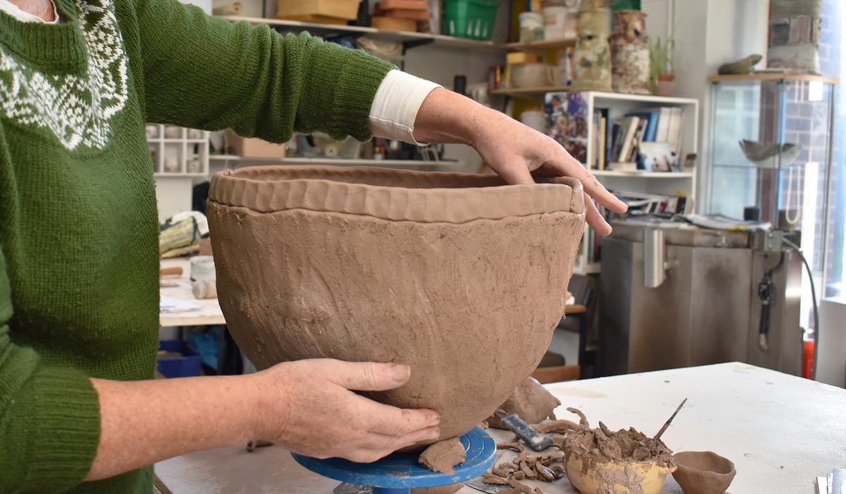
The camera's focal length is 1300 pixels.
The distance of the tall ceramic vessel @ (398, 276) from the spot at (421, 102) is about 0.28m.
The distance of the spot at (21, 418) from the clay scrap @ (528, 403) is about 0.73m.
The distance of the spot at (335, 422) from the spot at (243, 245) is about 0.22m.
The depth at the spot at (243, 245) is 1.39m.
